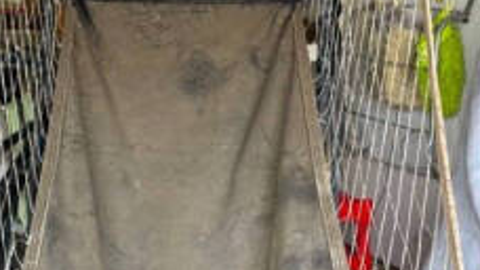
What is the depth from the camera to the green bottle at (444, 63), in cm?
298.4
